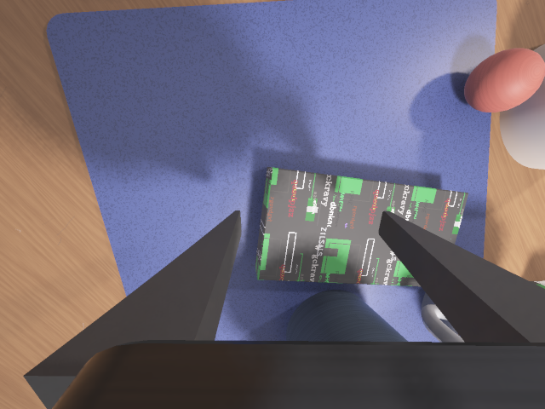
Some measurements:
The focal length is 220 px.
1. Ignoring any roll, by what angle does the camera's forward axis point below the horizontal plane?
76°
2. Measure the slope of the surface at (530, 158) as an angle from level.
86°
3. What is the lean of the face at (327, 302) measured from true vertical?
5°
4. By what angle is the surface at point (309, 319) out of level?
85°
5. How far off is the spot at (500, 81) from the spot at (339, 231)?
14.2 cm
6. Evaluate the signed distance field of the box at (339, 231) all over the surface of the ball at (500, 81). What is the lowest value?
6.0 cm
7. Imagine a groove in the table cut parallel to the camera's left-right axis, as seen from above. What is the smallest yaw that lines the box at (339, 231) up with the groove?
7°
